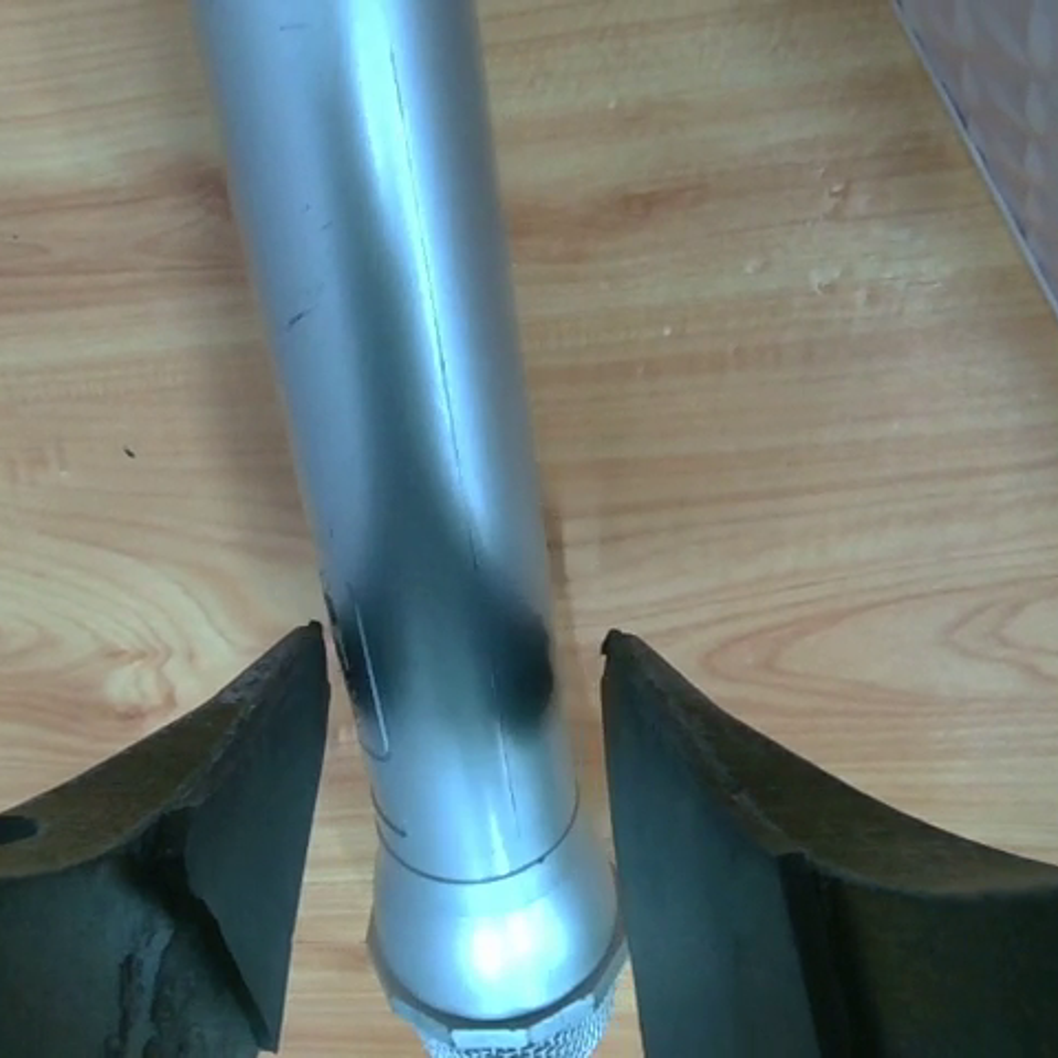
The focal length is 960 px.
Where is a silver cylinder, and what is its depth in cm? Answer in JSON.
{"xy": [342, 76], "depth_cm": 10.2}
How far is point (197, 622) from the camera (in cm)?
18.1
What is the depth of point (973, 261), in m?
0.134
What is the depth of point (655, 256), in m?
0.138
